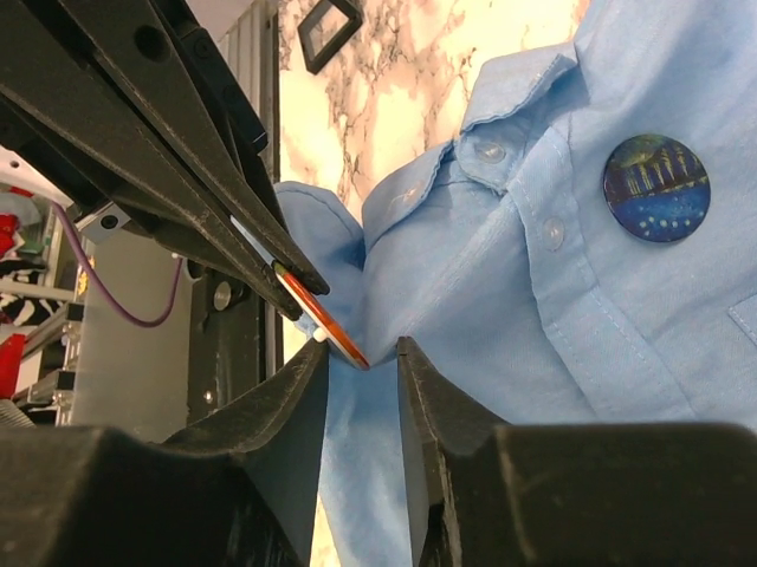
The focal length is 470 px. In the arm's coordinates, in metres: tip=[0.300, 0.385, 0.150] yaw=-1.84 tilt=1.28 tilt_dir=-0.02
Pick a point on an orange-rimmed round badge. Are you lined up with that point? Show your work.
Orange-rimmed round badge: pixel (309, 304)
Where the gripper would land if lowered vertically: (492, 373)
Error right in the picture ≈ 0.004 m
Error up in the picture ≈ 0.008 m
Picture right, in the arm's axes = (cos(yaw), sin(yaw)) = (cos(-1.84), sin(-1.84)) = (-0.266, -0.964)
Picture up, in the arm's axes = (-sin(yaw), cos(yaw)) = (0.964, -0.266)
Move = error right · picture right + error up · picture up = 0.004 · (-0.266, -0.964) + 0.008 · (0.964, -0.266) = (0.007, -0.006) m
New position = tip + move = (0.300, 0.385) + (0.007, -0.006) = (0.307, 0.379) m
Distance to move = √(0.007² + (-0.006)²) = 0.009 m
Lined up (within 0.02 m)? 0.009 < 0.02, so yes
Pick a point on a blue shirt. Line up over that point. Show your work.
Blue shirt: pixel (490, 253)
Where the gripper would land if lowered vertically: (492, 373)
Error right in the picture ≈ 0.016 m
Error up in the picture ≈ 0.048 m
Picture right, in the arm's axes = (cos(yaw), sin(yaw)) = (cos(-1.84), sin(-1.84)) = (-0.266, -0.964)
Picture up, in the arm's axes = (-sin(yaw), cos(yaw)) = (0.964, -0.266)
Move = error right · picture right + error up · picture up = 0.016 · (-0.266, -0.964) + 0.048 · (0.964, -0.266) = (0.042, -0.028) m
New position = tip + move = (0.300, 0.385) + (0.042, -0.028) = (0.342, 0.357) m
Distance to move = √(0.042² + (-0.028)²) = 0.050 m
Lined up before the move (within 0.02 m)? 0.050 ≥ 0.02, so no
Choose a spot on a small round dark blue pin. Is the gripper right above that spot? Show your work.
Small round dark blue pin: pixel (655, 177)
Where the gripper would land if lowered vertically: (492, 373)
Error right in the picture ≈ 0.078 m
Error up in the picture ≈ 0.084 m
Picture right, in the arm's axes = (cos(yaw), sin(yaw)) = (cos(-1.84), sin(-1.84)) = (-0.266, -0.964)
Picture up, in the arm's axes = (-sin(yaw), cos(yaw)) = (0.964, -0.266)
Move = error right · picture right + error up · picture up = 0.078 · (-0.266, -0.964) + 0.084 · (0.964, -0.266) = (0.060, -0.098) m
New position = tip + move = (0.300, 0.385) + (0.060, -0.098) = (0.360, 0.287) m
Distance to move = √(0.060² + (-0.098)²) = 0.115 m
Lined up (within 0.02 m)? 0.115 ≥ 0.02, so no
